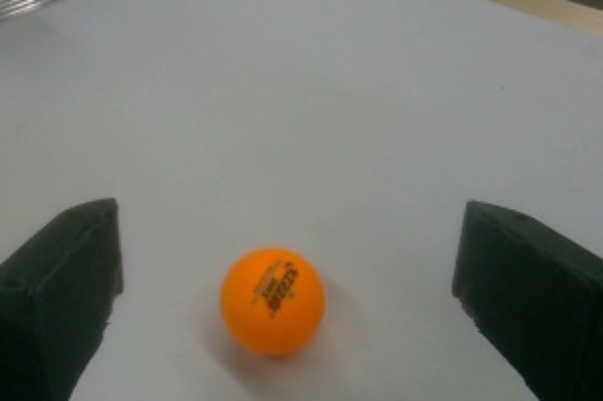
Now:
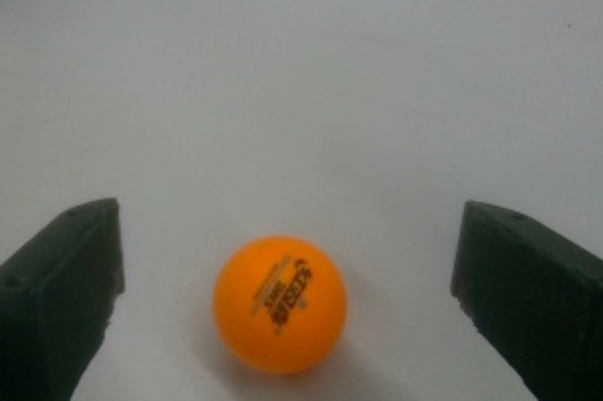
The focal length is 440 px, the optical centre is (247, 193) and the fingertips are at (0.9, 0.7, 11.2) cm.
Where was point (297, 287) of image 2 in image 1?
[287, 282]
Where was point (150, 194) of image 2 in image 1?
[155, 214]
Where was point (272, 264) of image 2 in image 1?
[267, 265]
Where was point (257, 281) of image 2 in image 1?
[256, 278]
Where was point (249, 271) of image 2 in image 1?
[249, 271]
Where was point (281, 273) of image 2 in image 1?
[274, 272]
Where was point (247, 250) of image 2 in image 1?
[247, 256]
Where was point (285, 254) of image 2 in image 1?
[277, 259]
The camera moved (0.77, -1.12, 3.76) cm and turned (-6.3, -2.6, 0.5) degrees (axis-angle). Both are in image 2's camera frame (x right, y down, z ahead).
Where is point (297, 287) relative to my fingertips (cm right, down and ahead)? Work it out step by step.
Same point in image 1: (287, 282)
Lens distortion: small
With the camera's turn undone = (287, 282) rotated by (6.3, 2.6, -0.5) degrees = (307, 232)
Disparity in y = 232 − 287 = -55 px
Pixels from centre = 232 − 193 = 39 px
Depth = (focal length × move down − pixels from centre × move ahead) / disparity = (440 × (-1.12) − 39 × 3.76) / (-55) = (-492.8 − 146.64) / (-55) = -639.44 / (-55) = 11.6 cm
Right of the camera = (x − centre x) × depth / focal length = (297 − 247) × 11.6 / 440 = 1.3 cm
Down from the camera = (y − centre y) × depth / focal length = (287 − 193) × 11.6 / 440 = 2.5 cm
Offset = (right, down, depth) − fingertips = (1.3, 2.5, 11.6) − (0.9, 0.7, 11.2) = (0.4, 1.8, 0.4) cm
Between the fingers? no
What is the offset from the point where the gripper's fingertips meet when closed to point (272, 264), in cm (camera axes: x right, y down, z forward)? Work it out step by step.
Same point in image 1: (267, 265)
Lens distortion: small
With the camera's turn undone = (267, 265) rotated by (6.3, 2.6, -0.5) degrees = (287, 216)
Disparity in y = 216 − 264 = -48 px
Pixels from centre = 216 − 193 = 23 px
Depth = (focal length × move down − pixels from centre × move ahead) / disparity = (440 × (-1.12) − 23 × 3.76) / (-48) = (-492.8 − 86.48) / (-48) = -579.28 / (-48) = 12.1 cm
Right of the camera = (x − centre x) × depth / focal length = (272 − 247) × 12.1 / 440 = 0.7 cm
Down from the camera = (y − centre y) × depth / focal length = (264 − 193) × 12.1 / 440 = 2.0 cm
Offset = (right, down, depth) − fingertips = (0.7, 2.0, 12.1) − (0.9, 0.7, 11.2) = (-0.2, 1.3, 0.9) cm
Between the fingers? maybe
